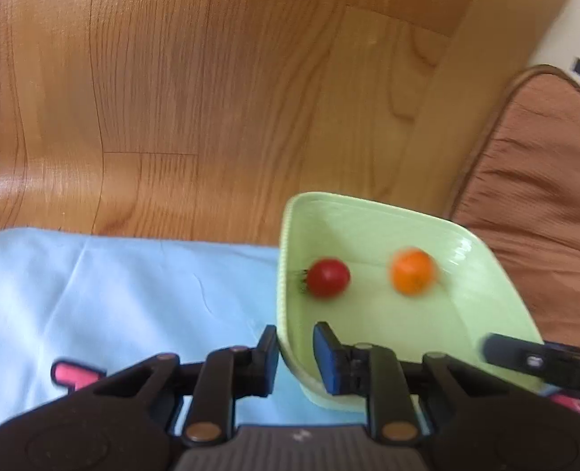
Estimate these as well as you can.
What distance separates the brown cushion at (552, 216) from the camera? I need it in mm. Just the number. 321
How much more distant than the spot at pixel (92, 304) is the spot at pixel (371, 252)? I need it in mm. Just the number. 62
Is the camera closer to the spot at pixel (112, 293) than to the spot at pixel (478, 383)? No
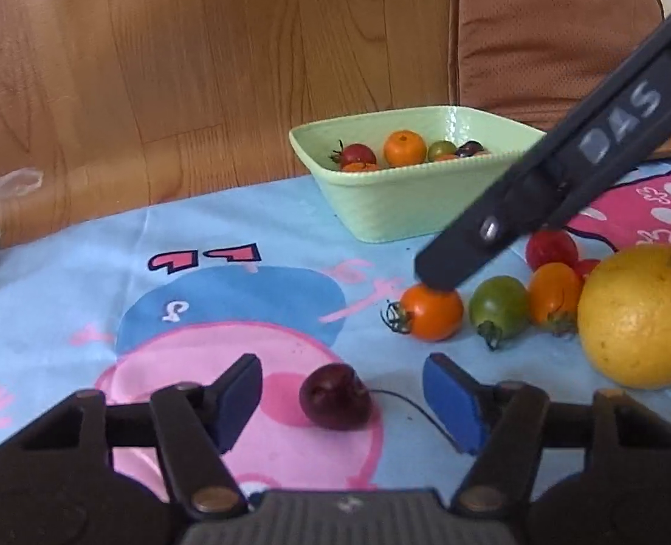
What distance separates the red tomato at (550, 248) from the camera? I need it in mm. Just the number. 228
How much more distant than the dark red cherry at (333, 396) is the spot at pixel (227, 47)? I need it in mm. Just the number. 224
Is the camera closer to the green tomato at (498, 305) than to the cushioned chair at (550, 42)? Yes
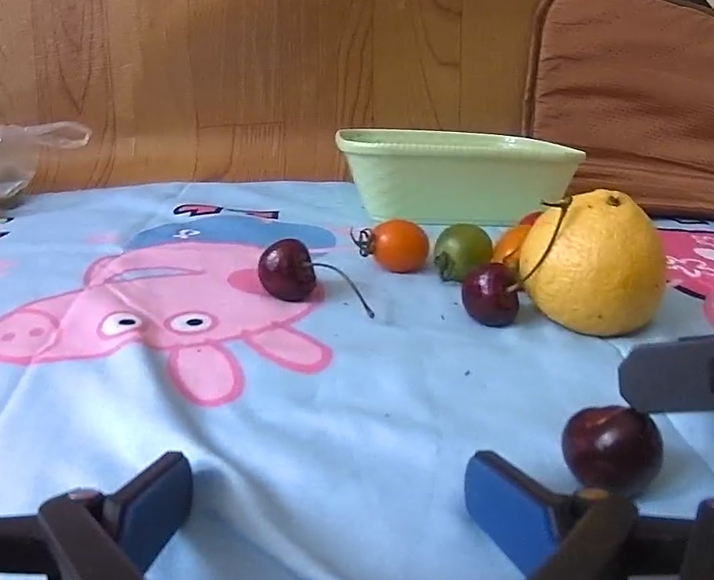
What distance separates the spot at pixel (479, 22) from the camera? I need it in mm. Just the number. 547
How much more distant than the large yellow citrus at (594, 261) is the spot at pixel (338, 169)? I need it in mm. Just the number. 355
Is the camera closer to the spot at pixel (602, 12) than to the spot at pixel (366, 495)? No
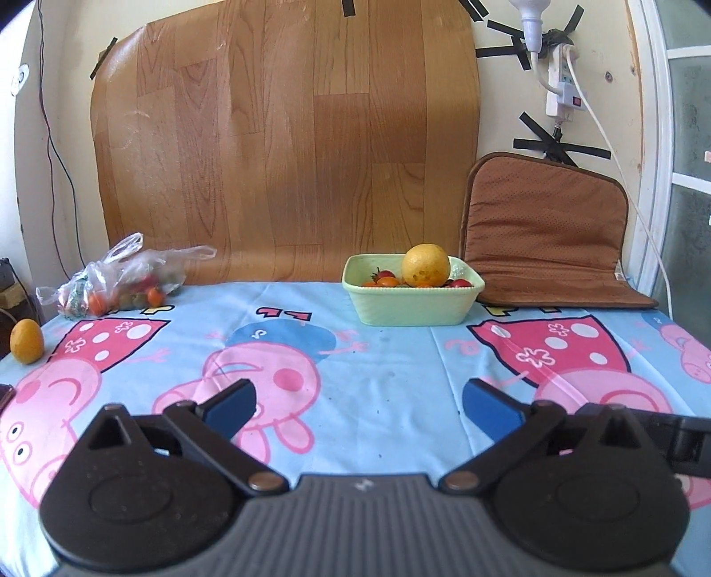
What distance separates the pale green bowl at (413, 306) from the camera? I need it in mm. Just the number. 382
How much more distant than the cartoon pig tablecloth at (356, 355) is the wood-pattern sheet at (285, 133)? I need it in mm. Just the number. 144
Is the camera closer to the spot at pixel (124, 368) than to the spot at pixel (446, 239)? Yes
